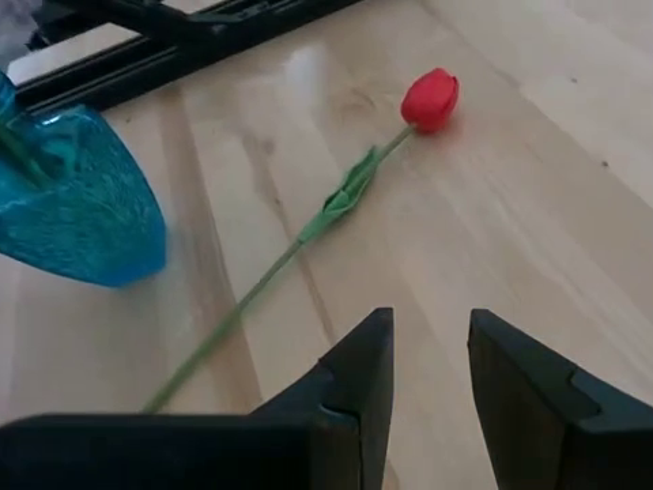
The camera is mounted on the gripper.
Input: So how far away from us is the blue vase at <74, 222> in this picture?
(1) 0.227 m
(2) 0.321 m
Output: 1
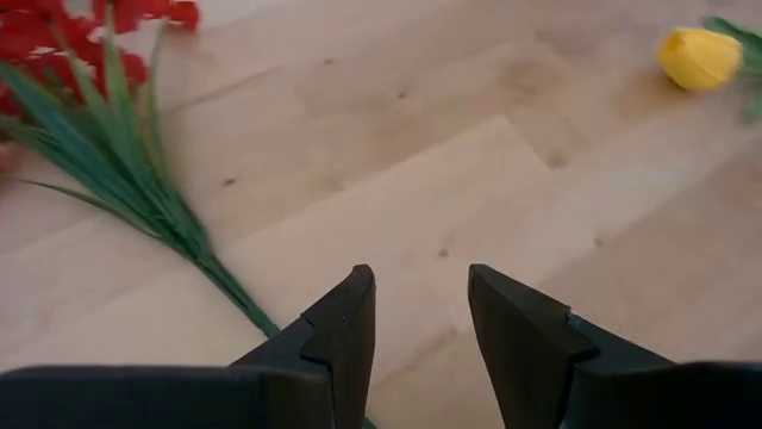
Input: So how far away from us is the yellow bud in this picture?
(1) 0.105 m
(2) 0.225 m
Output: 2
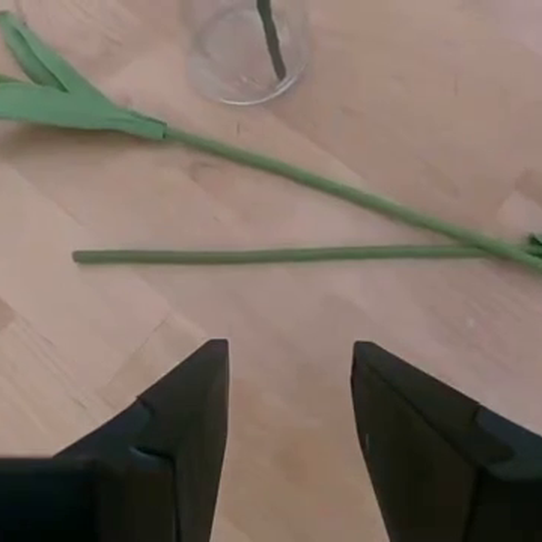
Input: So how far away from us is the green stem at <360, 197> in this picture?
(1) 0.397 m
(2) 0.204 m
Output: 2
